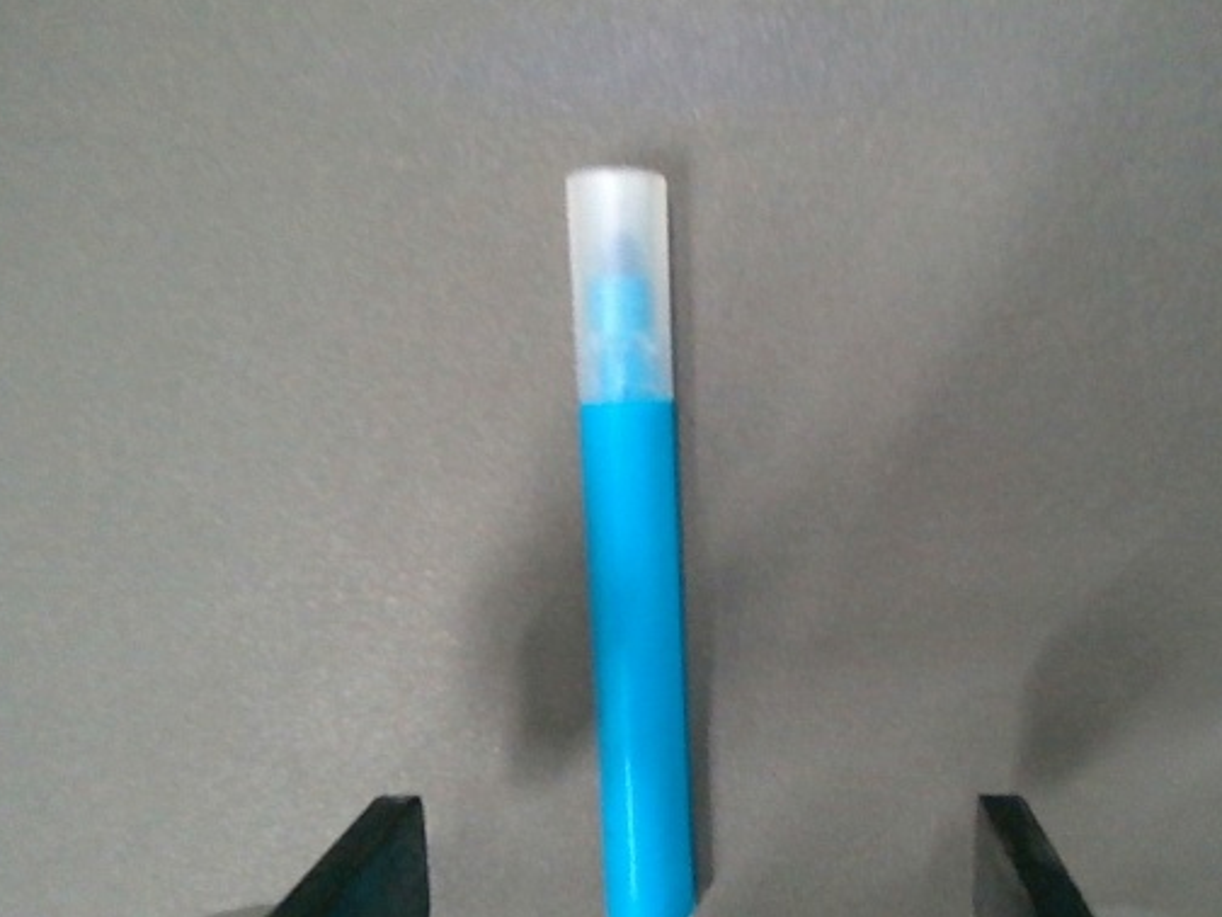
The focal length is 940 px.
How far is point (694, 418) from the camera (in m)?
0.156
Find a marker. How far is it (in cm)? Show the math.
Location: (634, 617)
Edges: (587, 565), (682, 560)
Size in pixels = √((682 − 587)² + (565 − 560)²) = 95 px
Physical size ≈ 1.5 cm
Depth = focal length × physical size / size in pixels = 940 × 1.5 / 95 = 14.8 cm
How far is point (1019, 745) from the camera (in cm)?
16.5
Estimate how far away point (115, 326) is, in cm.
15.6
